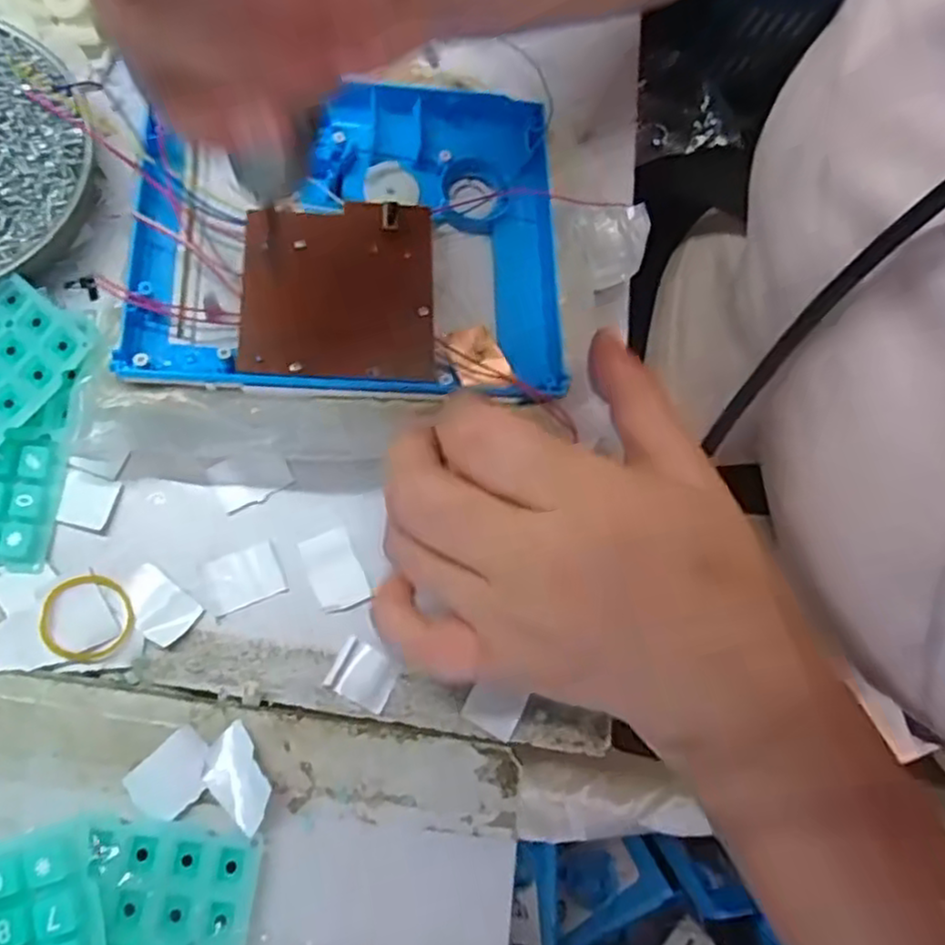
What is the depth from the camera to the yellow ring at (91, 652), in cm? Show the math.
Edges: (38, 618), (135, 618)
Real size parallel to the image plane ~ 3.4 cm
Size in pixels = 135 - 38 = 97 px
Focal length ~ 710 px
Distance from the camera = focal length * real size / size in pixels = 710 * 3.4 / 97 = 24.9 cm
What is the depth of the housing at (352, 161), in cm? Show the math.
Edges: (131, 240), (556, 240)
Real size parallel to the image plane ~ 16.8 cm
Size in pixels = 556 - 131 = 425 px
Distance from the camera = focal length * real size / size in pixels = 710 * 16.8 / 425 = 28.1 cm
